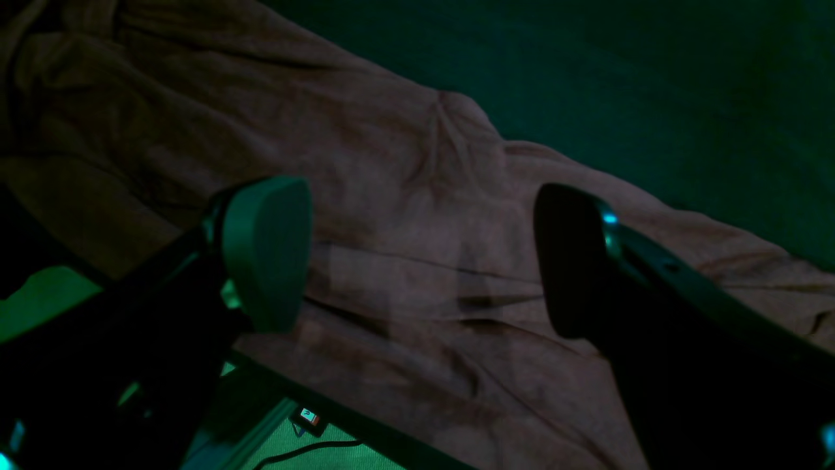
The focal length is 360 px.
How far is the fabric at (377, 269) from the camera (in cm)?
21.7
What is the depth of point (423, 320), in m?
0.216
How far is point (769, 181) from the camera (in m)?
0.207
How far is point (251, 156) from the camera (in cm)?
22.4
